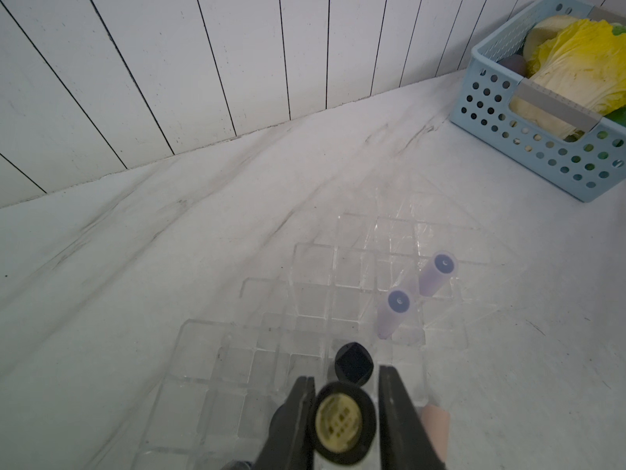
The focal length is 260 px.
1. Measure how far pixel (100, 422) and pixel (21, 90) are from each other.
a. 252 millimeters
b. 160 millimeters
a
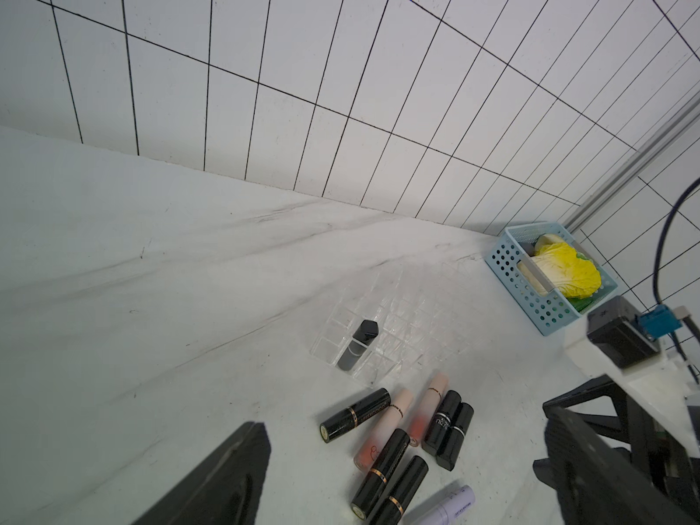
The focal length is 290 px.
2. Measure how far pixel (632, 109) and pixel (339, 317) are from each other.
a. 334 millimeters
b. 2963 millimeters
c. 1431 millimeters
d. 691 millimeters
d
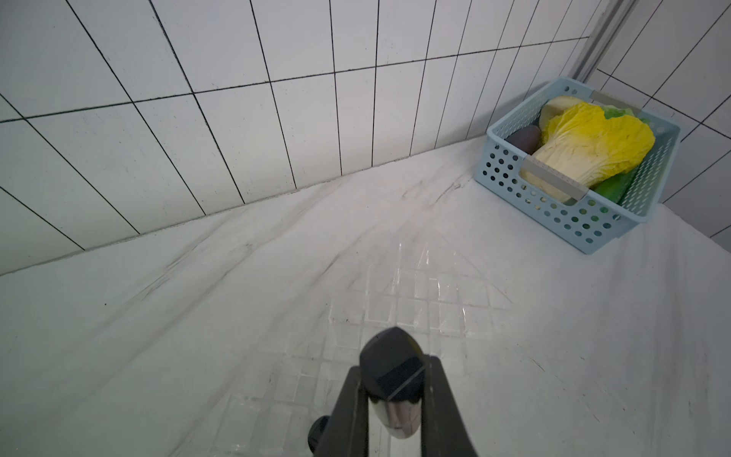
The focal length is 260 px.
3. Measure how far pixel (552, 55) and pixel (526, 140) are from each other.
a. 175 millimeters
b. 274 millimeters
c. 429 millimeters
a
